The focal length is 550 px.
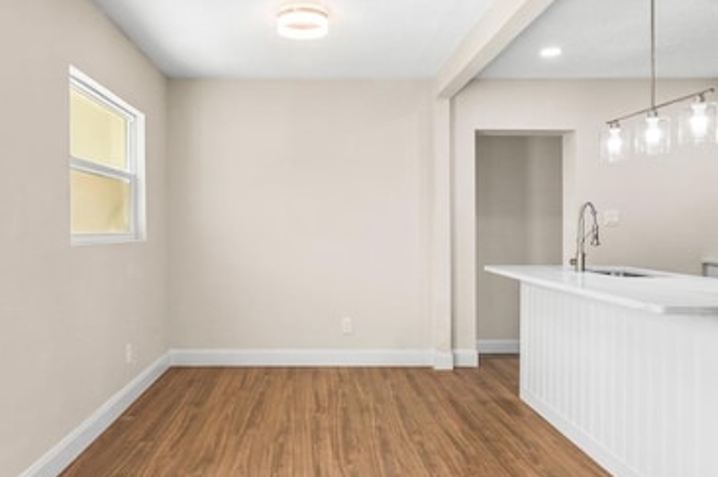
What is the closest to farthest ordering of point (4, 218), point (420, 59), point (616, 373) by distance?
point (4, 218)
point (616, 373)
point (420, 59)

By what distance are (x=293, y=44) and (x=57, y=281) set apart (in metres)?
2.32

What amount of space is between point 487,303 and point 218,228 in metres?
2.93

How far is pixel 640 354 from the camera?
2706 mm

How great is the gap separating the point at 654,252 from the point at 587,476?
2922 mm

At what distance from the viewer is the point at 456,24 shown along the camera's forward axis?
12.1 feet

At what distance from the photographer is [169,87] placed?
4.85 m

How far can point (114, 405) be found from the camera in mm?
3443

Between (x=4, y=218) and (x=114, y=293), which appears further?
(x=114, y=293)

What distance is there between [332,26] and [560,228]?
11.6 feet

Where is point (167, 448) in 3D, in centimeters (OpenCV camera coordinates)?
(-110, 119, 303)

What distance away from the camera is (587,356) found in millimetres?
3198

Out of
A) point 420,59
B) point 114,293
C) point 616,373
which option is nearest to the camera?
point 616,373

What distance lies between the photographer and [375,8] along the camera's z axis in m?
3.37

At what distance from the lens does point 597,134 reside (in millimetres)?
5154

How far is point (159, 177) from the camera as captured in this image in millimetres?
4607

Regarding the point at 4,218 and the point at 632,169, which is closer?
the point at 4,218

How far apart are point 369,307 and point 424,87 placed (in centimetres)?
206

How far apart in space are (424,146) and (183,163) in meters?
2.20

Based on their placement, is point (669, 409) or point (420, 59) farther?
point (420, 59)

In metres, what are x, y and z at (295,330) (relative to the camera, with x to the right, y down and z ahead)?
(-0.61, 0.84, 4.98)

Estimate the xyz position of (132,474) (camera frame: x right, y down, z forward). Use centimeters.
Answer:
(-116, 120, 269)

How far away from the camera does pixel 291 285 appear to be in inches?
196
